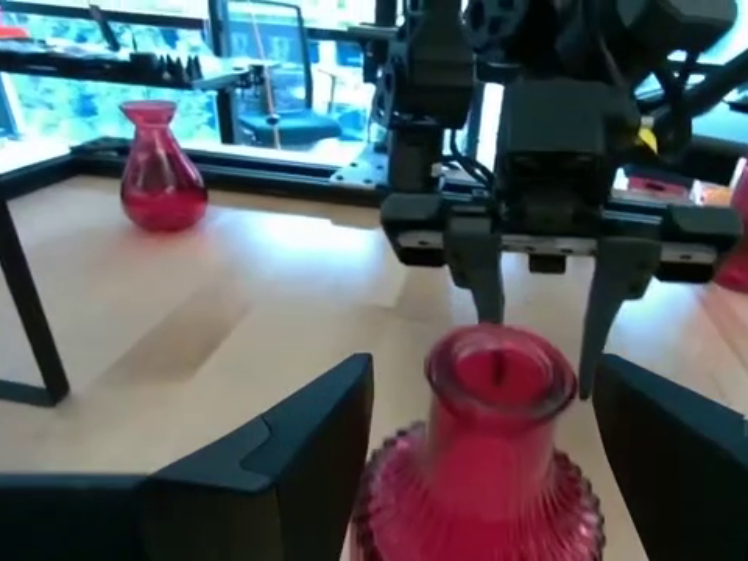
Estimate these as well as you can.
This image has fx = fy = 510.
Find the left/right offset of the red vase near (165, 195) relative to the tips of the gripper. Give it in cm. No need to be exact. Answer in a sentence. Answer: The left-right offset of the red vase near (165, 195) with respect to the end effector is 24 cm to the left.
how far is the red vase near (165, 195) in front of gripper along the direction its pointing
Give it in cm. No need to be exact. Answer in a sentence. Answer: To be level with the red vase near (165, 195), the gripper must still advance 32 cm.
